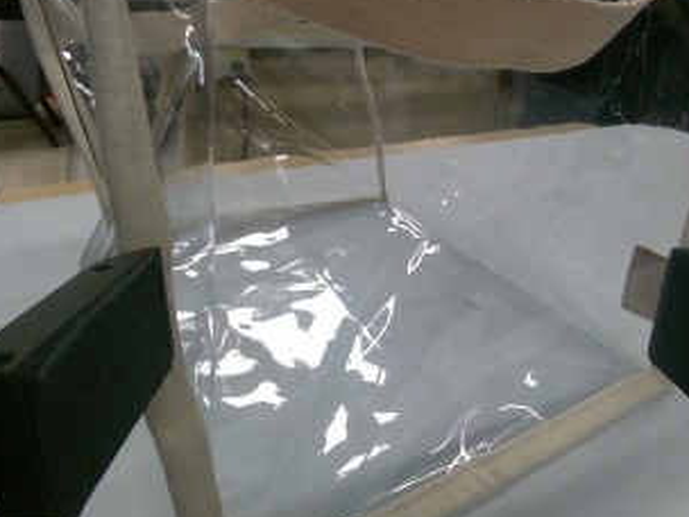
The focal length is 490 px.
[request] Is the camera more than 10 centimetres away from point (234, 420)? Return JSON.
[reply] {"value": true}
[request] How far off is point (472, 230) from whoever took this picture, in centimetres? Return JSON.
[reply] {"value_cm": 36.5}
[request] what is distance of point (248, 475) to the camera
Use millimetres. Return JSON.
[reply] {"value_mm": 181}
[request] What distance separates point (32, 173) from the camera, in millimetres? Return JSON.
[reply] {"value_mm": 2229}
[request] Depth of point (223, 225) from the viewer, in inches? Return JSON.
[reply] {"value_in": 14.2}
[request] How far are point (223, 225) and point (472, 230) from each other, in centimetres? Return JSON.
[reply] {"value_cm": 18.3}
